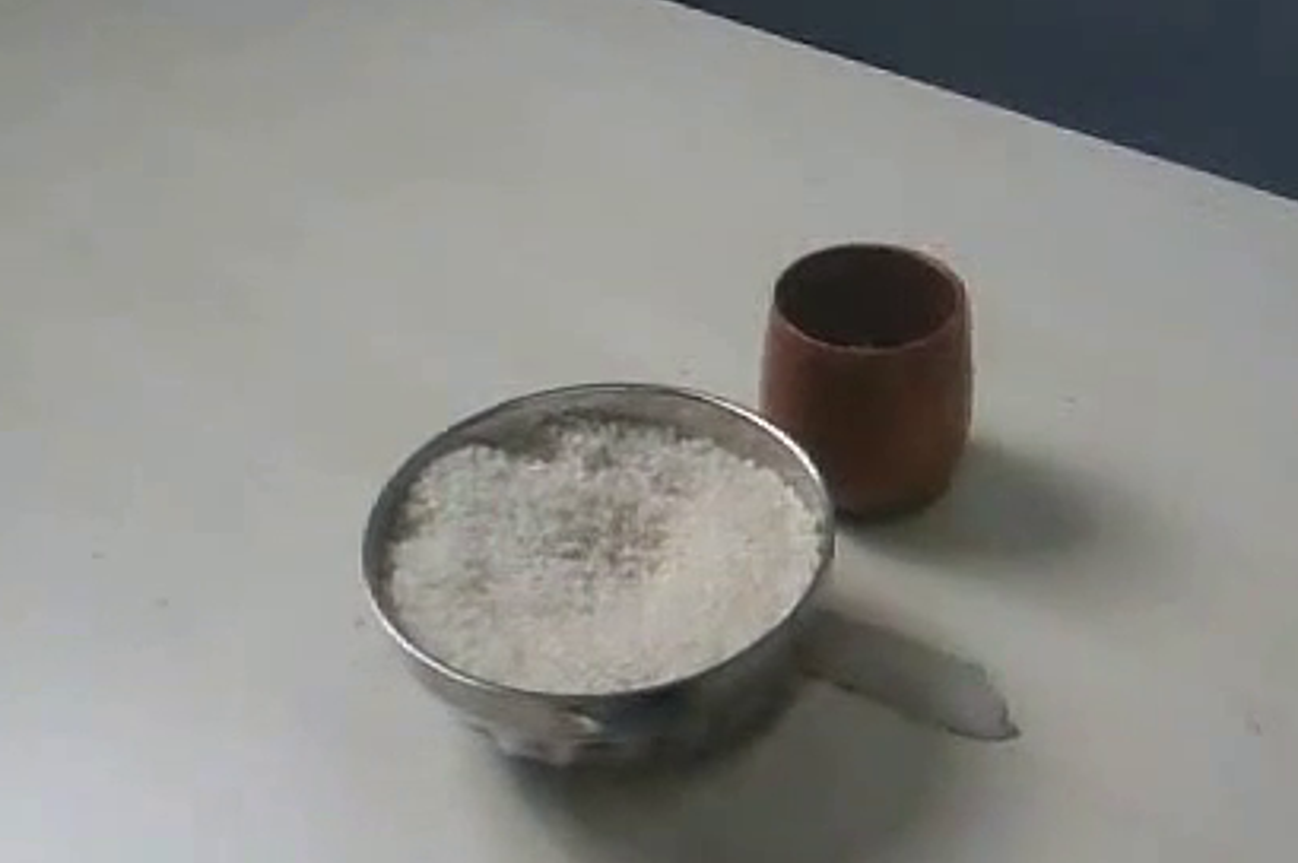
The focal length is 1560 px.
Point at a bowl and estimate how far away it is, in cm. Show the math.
Location: (674, 718)
Opposite edges: (363, 574), (826, 574)
Size in the image = 826 - 363 = 463 px
Physical size ≈ 13.3 cm
Depth = focal length * physical size / size in the image = 1560 * 13.3 / 463 = 44.8 cm
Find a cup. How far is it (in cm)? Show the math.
Location: (864, 382)
Opposite edges: (866, 245), (866, 515)
Size in the image = 515 - 245 = 270 px
Physical size ≈ 9.4 cm
Depth = focal length * physical size / size in the image = 1560 * 9.4 / 270 = 54.3 cm
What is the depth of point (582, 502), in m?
0.492
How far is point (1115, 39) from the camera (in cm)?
98.9
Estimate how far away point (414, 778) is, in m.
0.476
